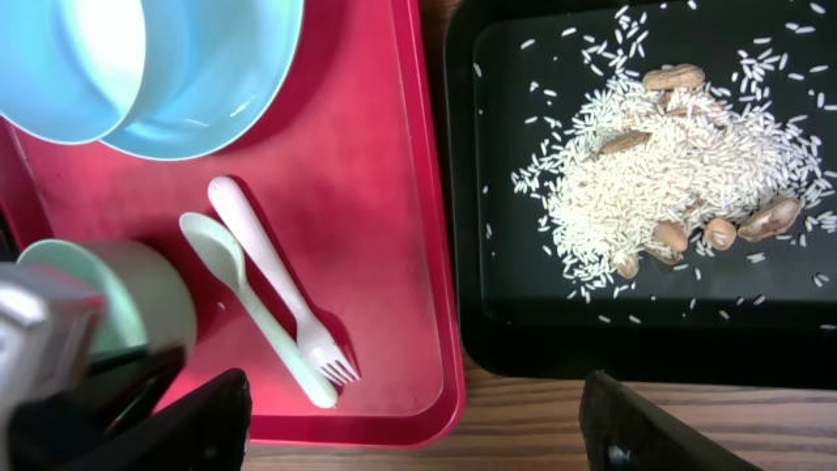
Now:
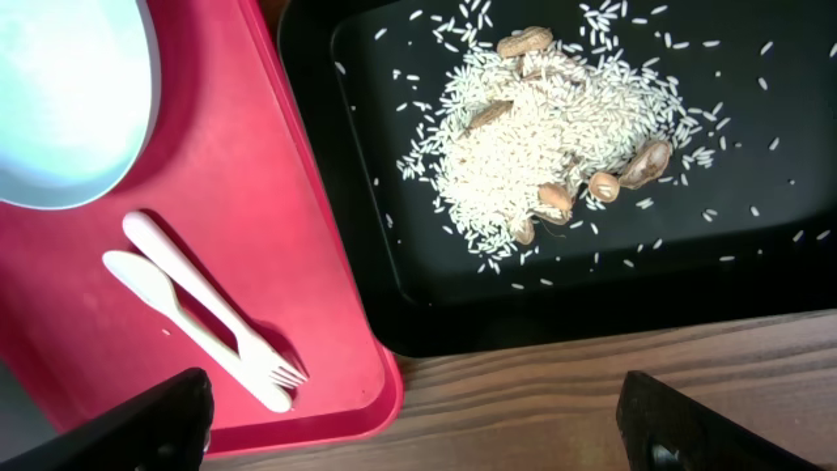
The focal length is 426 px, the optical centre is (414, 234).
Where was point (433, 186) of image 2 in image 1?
[543, 204]
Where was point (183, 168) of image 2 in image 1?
[287, 142]
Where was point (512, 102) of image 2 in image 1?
[649, 135]
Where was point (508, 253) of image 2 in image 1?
[603, 283]
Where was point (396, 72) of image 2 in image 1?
[534, 85]
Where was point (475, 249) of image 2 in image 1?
[570, 274]
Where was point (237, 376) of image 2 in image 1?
[288, 363]
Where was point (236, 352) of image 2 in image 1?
[292, 338]
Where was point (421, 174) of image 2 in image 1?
[534, 190]
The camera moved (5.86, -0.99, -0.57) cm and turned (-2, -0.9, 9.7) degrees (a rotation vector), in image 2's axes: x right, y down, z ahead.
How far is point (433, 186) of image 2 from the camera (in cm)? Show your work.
In image 1: (543, 204)
Lens distortion: small
Without the rotation = (543, 204) rotated by (2, 0.9, -9.7) degrees = (543, 167)
Disparity in x = 543 - 433 = 110 px
Pixels from centre = 543 - 414 = 129 px
Depth = (focal length * move right - pixels from centre * move ahead) / disparity = (426 * 5.86 - 129 * (-0.57)) / 110 = (2496.36 - (-73.53)) / 110 = 2569.89 / 110 = 23.4 cm
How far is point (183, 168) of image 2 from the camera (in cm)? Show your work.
In image 1: (287, 142)
Lens distortion: small
Without the rotation = (287, 142) rotated by (2, 0.9, -9.7) degrees = (278, 149)
Disparity in x = 278 - 183 = 95 px
Pixels from centre = 278 - 414 = -136 px
Depth = (focal length * move right - pixels from centre * move ahead) / disparity = (426 * 5.86 - (-136) * (-0.57)) / 95 = (2496.36 - 77.52) / 95 = 2418.84 / 95 = 25.5 cm
